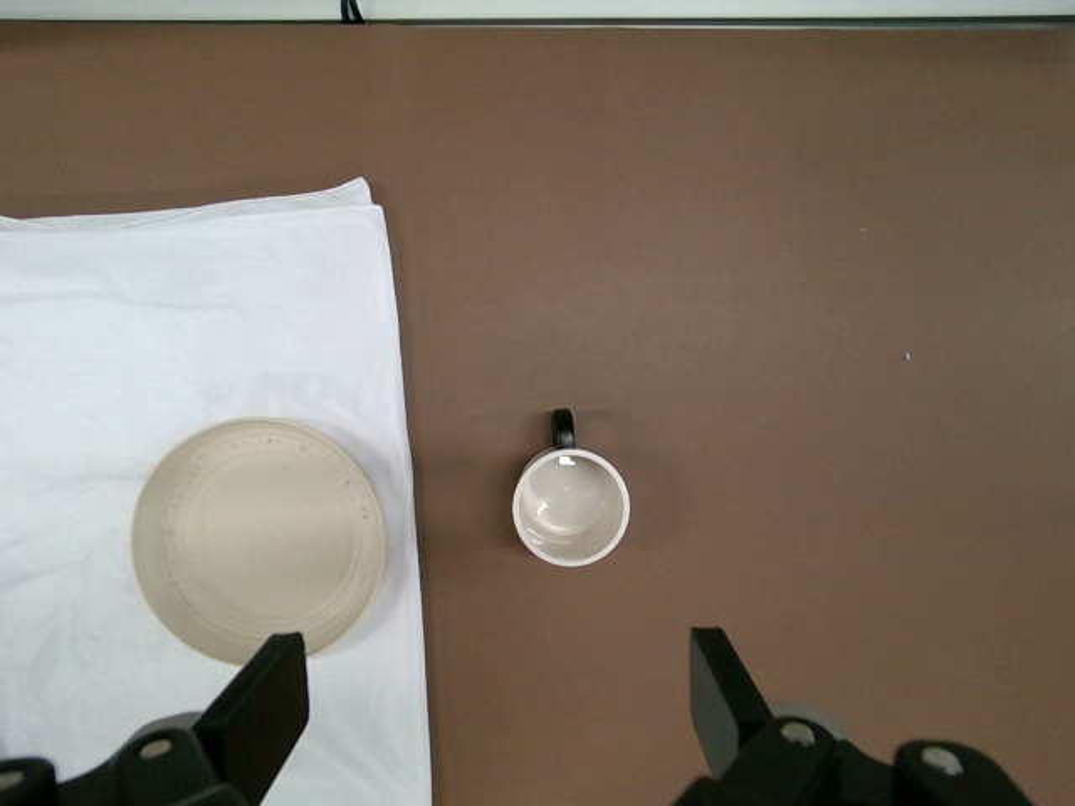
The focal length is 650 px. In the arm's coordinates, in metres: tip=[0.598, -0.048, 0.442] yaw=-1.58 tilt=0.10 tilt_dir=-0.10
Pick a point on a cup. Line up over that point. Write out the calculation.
Cup: at (573, 502)
Spot straight below the gripper: (521, 460)
Offset right in the picture ≈ 0.047 m
Offset up in the picture ≈ -0.040 m
Picture right, in the arm's axes = (cos(yaw), sin(yaw)) = (cos(-1.58), sin(-1.58)) = (-0.009, -1.000)
Picture up, in the arm's axes = (-sin(yaw), cos(yaw)) = (1.000, -0.009)
Move = offset right × picture right + offset up × picture up = 0.047 × (-0.009, -1.000) + (-0.040) × (1.000, -0.009) = (-0.040, -0.047) m
Target = tip + move = (0.598, -0.048) + (-0.040, -0.047) = (0.558, -0.095) m
Length of the move = √((-0.040)² + (-0.047)²) = 0.062 m
Lined up before moving (within 0.02 m)? 0.062 ≥ 0.02, so no
